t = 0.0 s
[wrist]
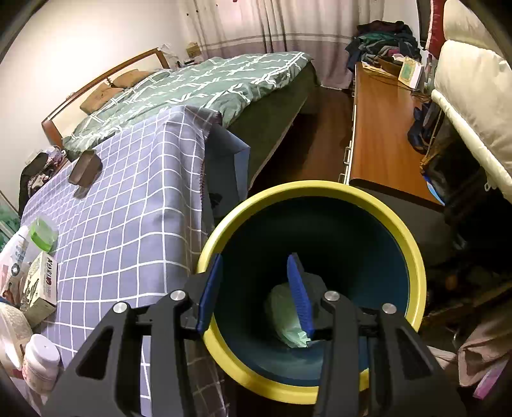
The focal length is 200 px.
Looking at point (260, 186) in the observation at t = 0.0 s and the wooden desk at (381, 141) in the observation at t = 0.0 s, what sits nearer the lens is the wooden desk at (381, 141) in the observation at t = 0.0 s.
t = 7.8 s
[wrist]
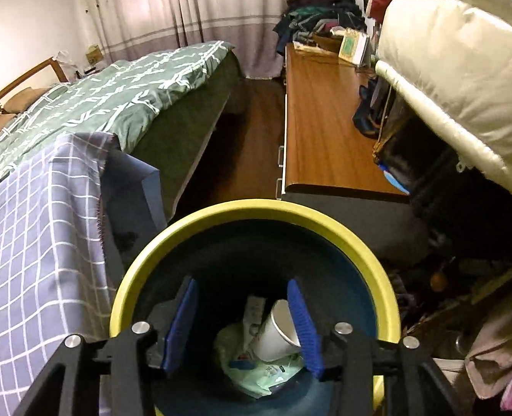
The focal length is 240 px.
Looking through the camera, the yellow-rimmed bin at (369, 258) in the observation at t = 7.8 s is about 18 cm away.
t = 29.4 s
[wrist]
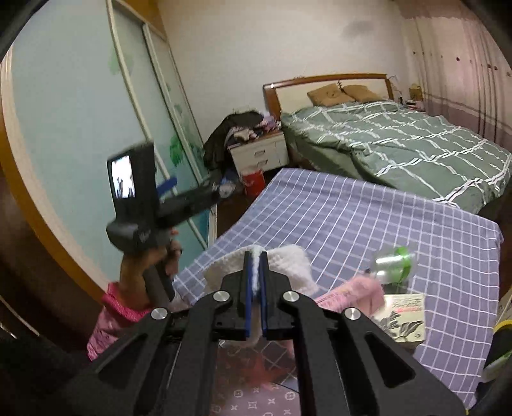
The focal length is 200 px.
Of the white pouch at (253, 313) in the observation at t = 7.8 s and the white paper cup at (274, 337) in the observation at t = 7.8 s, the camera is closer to the white paper cup.
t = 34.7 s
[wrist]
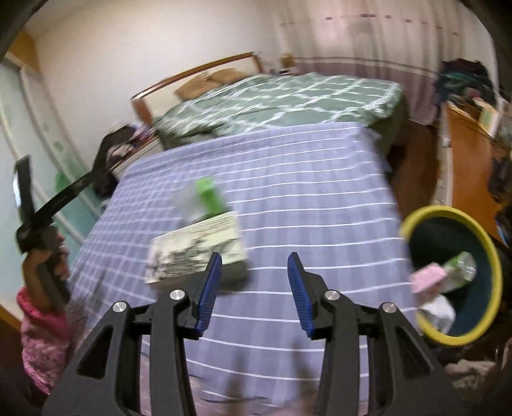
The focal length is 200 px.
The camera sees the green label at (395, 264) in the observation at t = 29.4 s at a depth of 22 cm.
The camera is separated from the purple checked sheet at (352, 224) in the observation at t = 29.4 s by 37 cm.
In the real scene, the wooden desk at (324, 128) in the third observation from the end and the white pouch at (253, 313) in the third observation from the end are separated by 47 cm, point to point.
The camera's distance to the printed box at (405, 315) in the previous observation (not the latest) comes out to 17 cm.
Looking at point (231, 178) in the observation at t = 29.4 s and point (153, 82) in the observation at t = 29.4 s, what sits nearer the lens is point (153, 82) in the observation at t = 29.4 s.
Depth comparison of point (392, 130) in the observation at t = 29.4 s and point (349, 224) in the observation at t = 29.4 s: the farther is point (392, 130) in the observation at t = 29.4 s.
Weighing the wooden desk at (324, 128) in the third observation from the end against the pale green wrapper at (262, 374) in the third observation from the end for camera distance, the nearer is the pale green wrapper.
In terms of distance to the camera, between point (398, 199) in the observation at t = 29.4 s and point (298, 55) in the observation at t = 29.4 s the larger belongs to point (298, 55) in the observation at t = 29.4 s.
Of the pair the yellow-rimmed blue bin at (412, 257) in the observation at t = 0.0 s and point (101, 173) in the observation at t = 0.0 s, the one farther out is point (101, 173) in the observation at t = 0.0 s.
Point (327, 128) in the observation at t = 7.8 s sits 56 cm from the camera.
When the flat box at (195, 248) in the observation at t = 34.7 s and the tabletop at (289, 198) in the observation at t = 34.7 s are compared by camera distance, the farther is the tabletop.
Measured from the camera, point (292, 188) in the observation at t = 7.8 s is 44 cm away.
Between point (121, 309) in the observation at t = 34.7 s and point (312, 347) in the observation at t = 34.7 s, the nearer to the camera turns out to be point (121, 309) in the observation at t = 34.7 s.
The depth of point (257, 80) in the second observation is 246 cm.
